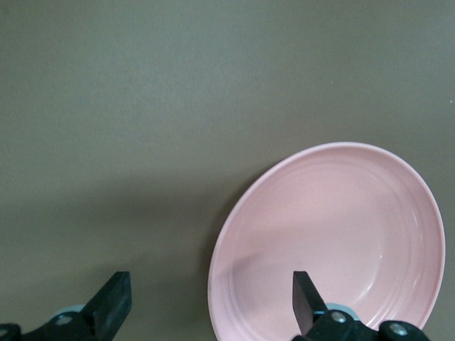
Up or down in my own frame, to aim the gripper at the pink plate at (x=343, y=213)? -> Up
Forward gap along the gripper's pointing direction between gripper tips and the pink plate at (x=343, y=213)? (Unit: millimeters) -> 63 millimeters
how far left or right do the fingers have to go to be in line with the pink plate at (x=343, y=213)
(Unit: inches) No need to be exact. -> Right: 4 inches
